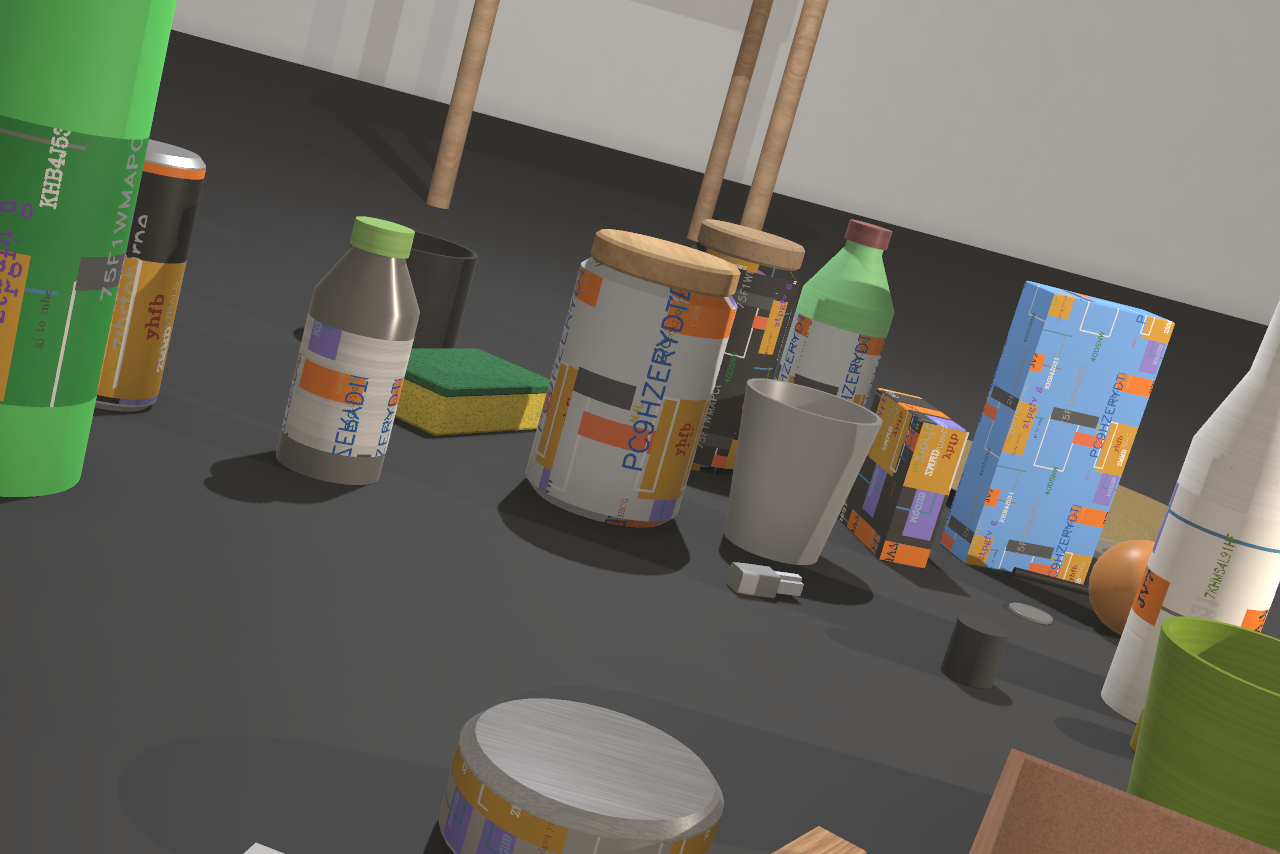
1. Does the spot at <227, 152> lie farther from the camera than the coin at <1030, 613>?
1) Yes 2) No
1
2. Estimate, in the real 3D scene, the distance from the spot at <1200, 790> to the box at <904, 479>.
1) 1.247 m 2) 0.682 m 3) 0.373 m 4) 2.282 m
3
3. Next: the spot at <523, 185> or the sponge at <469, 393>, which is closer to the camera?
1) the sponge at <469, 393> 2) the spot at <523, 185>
1
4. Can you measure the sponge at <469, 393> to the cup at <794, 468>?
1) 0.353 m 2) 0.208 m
2
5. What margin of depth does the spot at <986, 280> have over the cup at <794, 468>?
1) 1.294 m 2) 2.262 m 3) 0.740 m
2
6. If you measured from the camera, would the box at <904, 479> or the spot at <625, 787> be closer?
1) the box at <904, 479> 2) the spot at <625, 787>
2
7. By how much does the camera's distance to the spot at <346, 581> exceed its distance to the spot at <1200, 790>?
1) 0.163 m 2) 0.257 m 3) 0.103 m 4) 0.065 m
3
